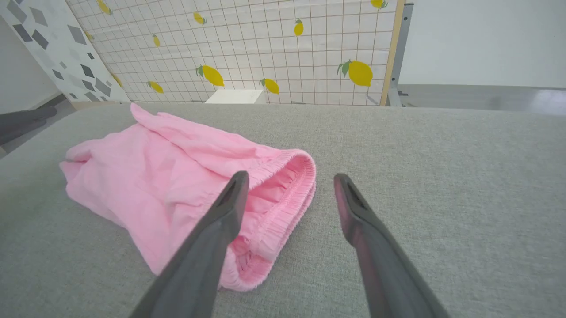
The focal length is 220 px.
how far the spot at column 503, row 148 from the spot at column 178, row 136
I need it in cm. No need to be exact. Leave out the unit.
37
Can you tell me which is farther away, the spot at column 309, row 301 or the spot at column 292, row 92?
spot at column 292, row 92
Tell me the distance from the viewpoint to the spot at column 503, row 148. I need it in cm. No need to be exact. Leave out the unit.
23
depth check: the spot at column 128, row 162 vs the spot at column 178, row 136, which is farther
spot at column 178, row 136
